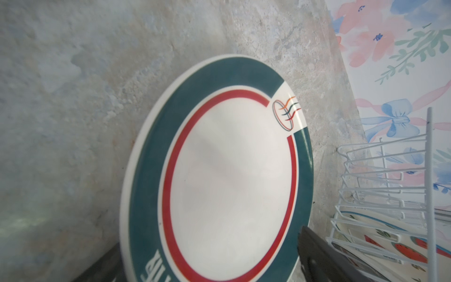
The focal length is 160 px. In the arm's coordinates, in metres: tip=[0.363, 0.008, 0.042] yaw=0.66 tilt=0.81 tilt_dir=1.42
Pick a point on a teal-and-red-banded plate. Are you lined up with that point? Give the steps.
Teal-and-red-banded plate: pixel (218, 188)
Spot straight below the gripper: (201, 223)
Gap right in the picture ≈ 0.015 m
Gap up in the picture ≈ 0.020 m
Picture right, in the arm's axes = (cos(yaw), sin(yaw)) = (cos(0.66), sin(0.66)) = (0.790, 0.613)
Picture up, in the arm's axes = (-sin(yaw), cos(yaw)) = (-0.613, 0.790)
Move = gap right × picture right + gap up × picture up = 0.015 × (0.790, 0.613) + 0.020 × (-0.613, 0.790) = (0.000, 0.025) m
Goal = tip + move = (0.363, 0.008) + (0.000, 0.025) = (0.363, 0.033) m
Distance to move = √(0.000² + 0.025²) = 0.025 m
Lined up (within 0.02 m)? 0.025 ≥ 0.02, so no
